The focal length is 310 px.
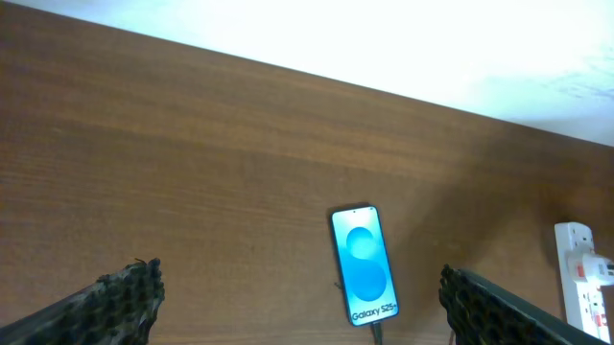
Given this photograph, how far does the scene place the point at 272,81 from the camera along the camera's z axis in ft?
1.60

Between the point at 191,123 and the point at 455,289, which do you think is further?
the point at 191,123

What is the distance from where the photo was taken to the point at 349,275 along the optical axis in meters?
0.43

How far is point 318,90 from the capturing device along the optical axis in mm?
508

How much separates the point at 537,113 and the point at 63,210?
76.6 cm

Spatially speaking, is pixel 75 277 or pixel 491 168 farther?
pixel 491 168

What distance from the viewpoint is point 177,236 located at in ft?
1.29

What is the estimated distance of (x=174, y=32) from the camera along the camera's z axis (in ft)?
1.45

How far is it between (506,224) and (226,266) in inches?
18.88

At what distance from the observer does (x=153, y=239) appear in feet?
1.26

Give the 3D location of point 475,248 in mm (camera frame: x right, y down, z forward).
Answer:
(279, 126, 516)

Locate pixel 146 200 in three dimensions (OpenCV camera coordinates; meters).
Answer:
(-0.205, 0.035, 0.393)

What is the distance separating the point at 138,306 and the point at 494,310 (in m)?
0.09

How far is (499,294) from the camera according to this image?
0.07 metres

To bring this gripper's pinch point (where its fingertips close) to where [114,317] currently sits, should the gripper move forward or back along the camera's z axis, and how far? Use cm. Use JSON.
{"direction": "back", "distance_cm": 2.0}

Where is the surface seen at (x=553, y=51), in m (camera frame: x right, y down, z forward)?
(0.334, -0.166, 0.420)

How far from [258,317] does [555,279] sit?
52.7cm

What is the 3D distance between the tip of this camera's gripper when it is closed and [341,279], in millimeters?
365

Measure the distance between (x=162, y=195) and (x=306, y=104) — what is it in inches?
9.79

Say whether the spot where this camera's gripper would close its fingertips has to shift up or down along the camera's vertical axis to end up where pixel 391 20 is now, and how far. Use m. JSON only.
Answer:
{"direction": "up", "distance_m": 0.226}

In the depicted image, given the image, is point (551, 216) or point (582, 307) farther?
point (551, 216)

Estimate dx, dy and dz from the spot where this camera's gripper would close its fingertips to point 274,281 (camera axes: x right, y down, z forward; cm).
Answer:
(-4.3, 11.0, 31.8)

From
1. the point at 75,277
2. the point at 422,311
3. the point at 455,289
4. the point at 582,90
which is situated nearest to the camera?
the point at 455,289

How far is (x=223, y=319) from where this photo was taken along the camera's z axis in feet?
1.26

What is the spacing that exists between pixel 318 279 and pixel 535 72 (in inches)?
17.58

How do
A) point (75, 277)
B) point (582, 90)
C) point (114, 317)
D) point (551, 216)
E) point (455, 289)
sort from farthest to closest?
point (551, 216), point (582, 90), point (75, 277), point (455, 289), point (114, 317)

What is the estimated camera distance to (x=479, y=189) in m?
0.55
